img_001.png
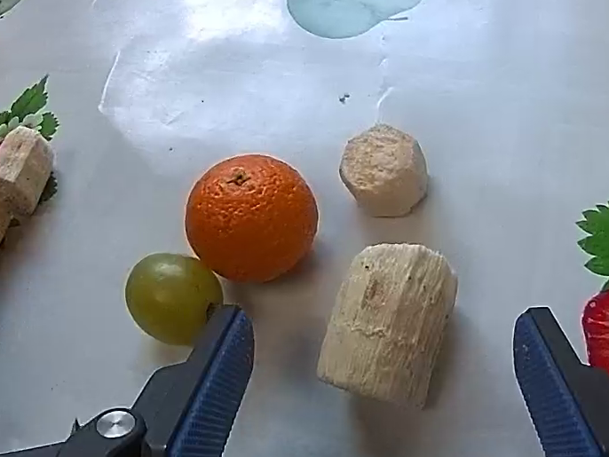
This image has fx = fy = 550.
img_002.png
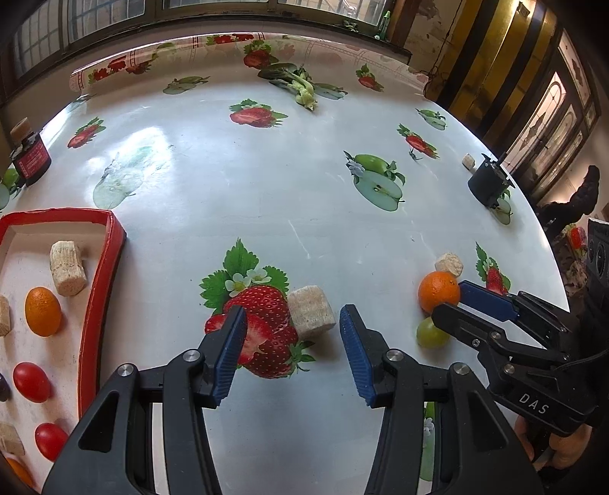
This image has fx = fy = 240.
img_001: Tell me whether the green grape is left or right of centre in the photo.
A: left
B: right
A
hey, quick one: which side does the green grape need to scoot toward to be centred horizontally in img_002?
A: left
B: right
A
